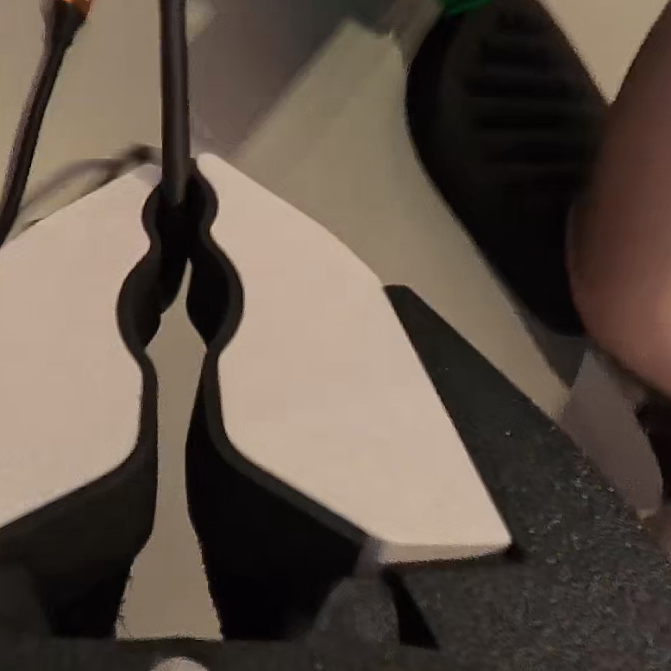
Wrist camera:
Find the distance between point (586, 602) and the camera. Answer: It's 7.1 cm away.
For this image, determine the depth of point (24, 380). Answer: It's roughly 7.5 cm from the lens.
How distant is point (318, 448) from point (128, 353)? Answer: They're about 2.5 cm apart.
